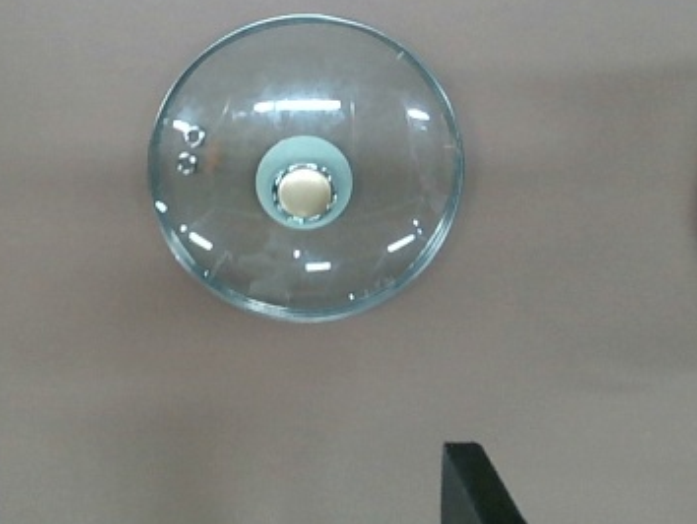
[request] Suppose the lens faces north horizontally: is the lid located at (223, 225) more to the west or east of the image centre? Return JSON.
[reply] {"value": "west"}
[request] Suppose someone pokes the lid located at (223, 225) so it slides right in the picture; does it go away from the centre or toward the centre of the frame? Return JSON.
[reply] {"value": "toward the centre"}
